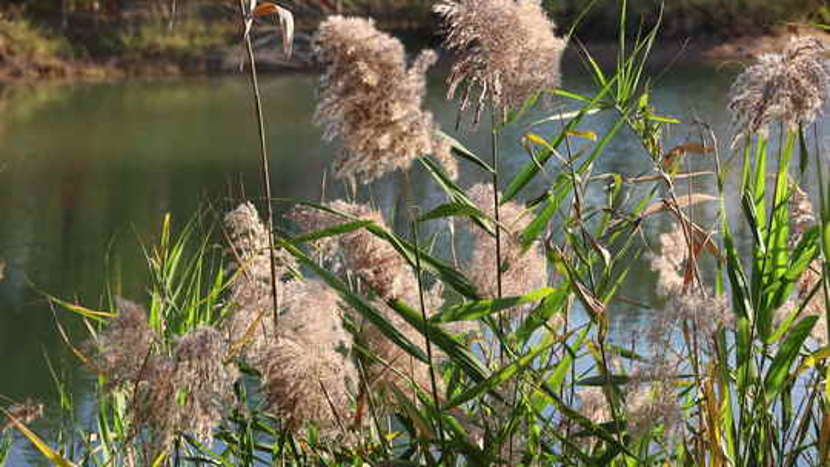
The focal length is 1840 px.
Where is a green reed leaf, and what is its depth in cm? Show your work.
Location: (357, 301)
Edges: (277, 238), (428, 361)
Size in pixels = sqrt((428 - 277)^2 + (361 - 238)^2) = 195 px
Actual size: about 34.3 cm
Depth = focal length * actual size / size in pixels = 1840 * 34.3 / 195 = 323.7 cm
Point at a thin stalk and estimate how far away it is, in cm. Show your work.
Location: (428, 338)
Edges: (412, 218), (443, 455)
Size in pixels = sqrt((443 - 412)^2 + (455 - 218)^2) = 239 px
Actual size: about 40.9 cm
Depth = focal length * actual size / size in pixels = 1840 * 40.9 / 239 = 314.9 cm
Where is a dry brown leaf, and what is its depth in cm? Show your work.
Location: (677, 203)
Edges: (640, 214), (717, 197)
Size in pixels = sqrt((717 - 640)^2 + (214 - 197)^2) = 79 px
Actual size: about 15.4 cm
Depth = focal length * actual size / size in pixels = 1840 * 15.4 / 79 = 358.7 cm
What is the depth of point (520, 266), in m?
3.473
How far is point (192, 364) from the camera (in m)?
2.828
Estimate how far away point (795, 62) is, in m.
3.107
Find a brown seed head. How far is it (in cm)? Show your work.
Location: (374, 100)
Edges: (338, 16), (403, 169)
Size in pixels = sqrt((403 - 338)^2 + (169 - 16)^2) = 166 px
Actual size: about 26.9 cm
Depth = focal length * actual size / size in pixels = 1840 * 26.9 / 166 = 298.2 cm
